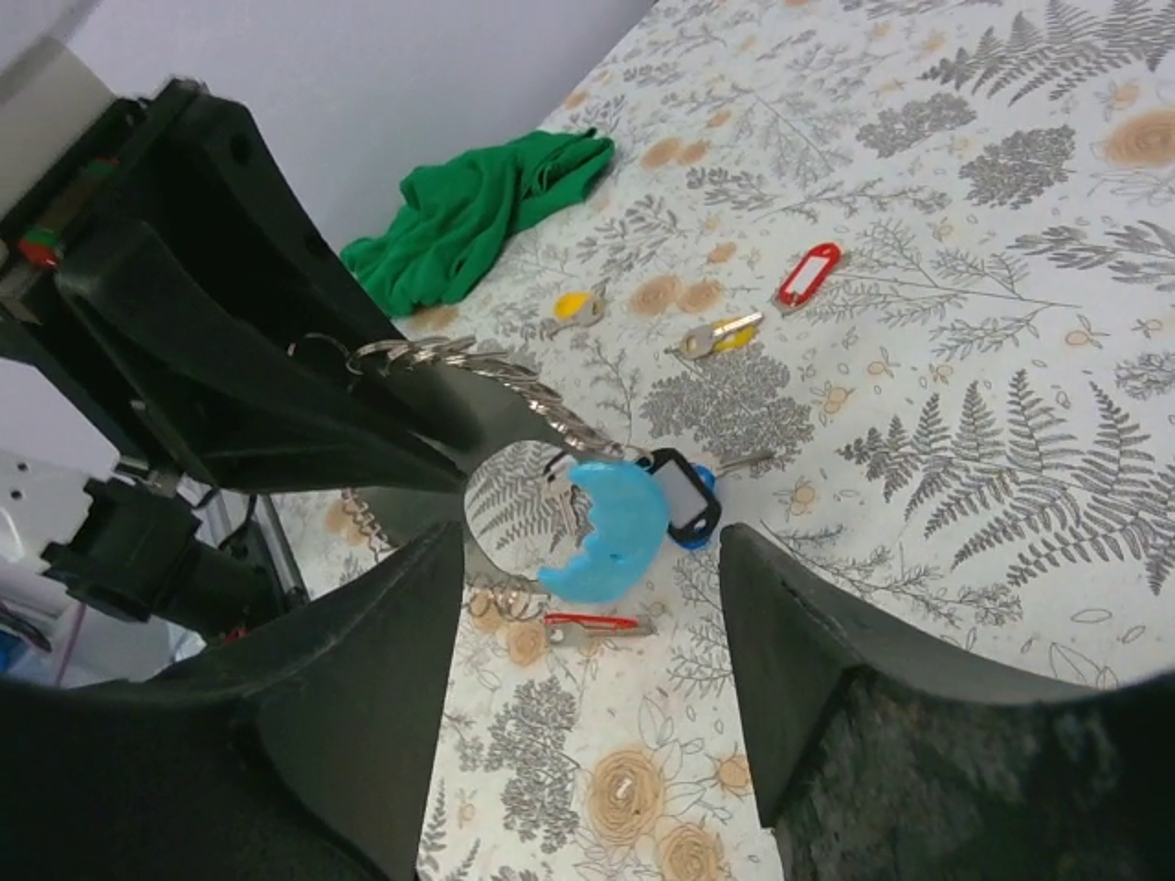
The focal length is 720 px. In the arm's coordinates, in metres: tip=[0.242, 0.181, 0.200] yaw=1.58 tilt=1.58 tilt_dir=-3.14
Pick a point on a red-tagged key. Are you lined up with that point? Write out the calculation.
Red-tagged key: at (821, 257)
Going straight down, the gripper lands at: (870, 772)
Error right in the picture ≈ 0.044 m, ignoring height (the point only appears left of the landing spot because of the viewpoint)
Error up in the picture ≈ 0.288 m
Picture right, in the arm's axes = (cos(yaw), sin(yaw)) = (cos(1.58), sin(1.58)) = (-0.009, 1.000)
Picture up, in the arm's axes = (-sin(yaw), cos(yaw)) = (-1.000, -0.009)
Move = error right × picture right + error up × picture up = 0.044 × (-0.009, 1.000) + 0.288 × (-1.000, -0.009) = (-0.288, 0.041) m
Target = tip + move = (0.242, 0.181) + (-0.288, 0.041) = (-0.046, 0.222) m
Length of the move = √((-0.288)² + 0.041²) = 0.291 m
Lined up (within 0.02 m)? 0.291 ≥ 0.02, so no
